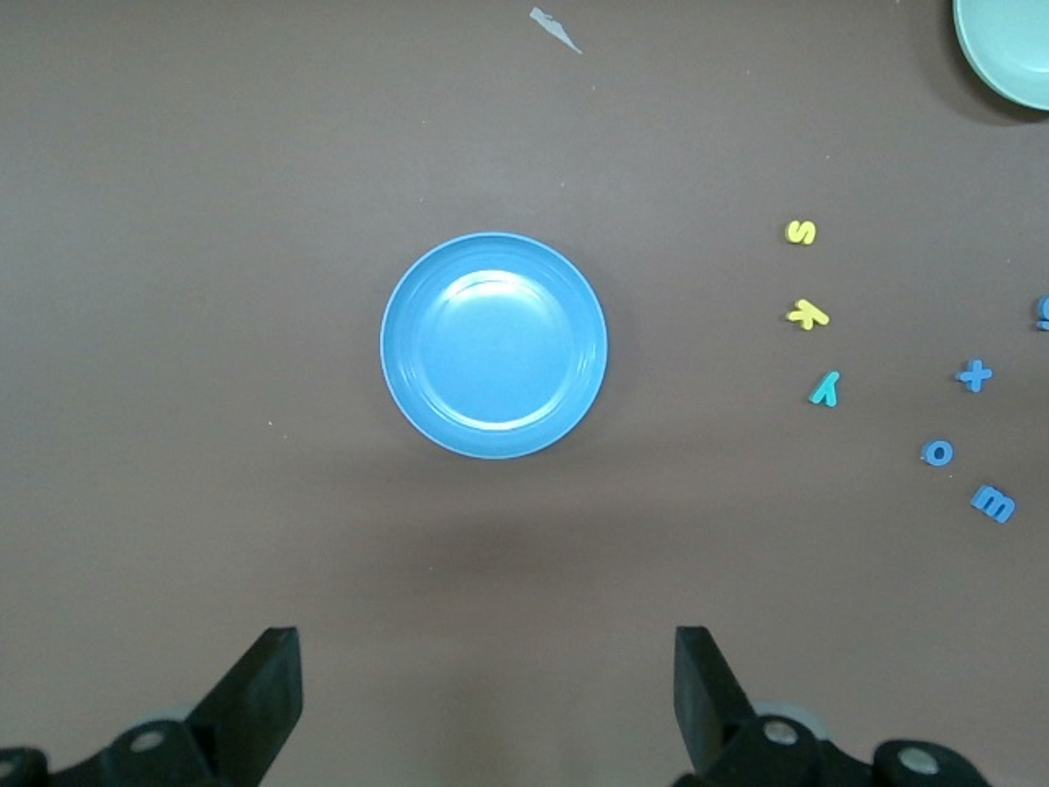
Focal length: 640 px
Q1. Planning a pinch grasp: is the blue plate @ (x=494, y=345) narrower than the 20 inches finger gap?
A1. yes

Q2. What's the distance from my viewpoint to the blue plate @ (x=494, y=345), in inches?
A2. 22.5 inches

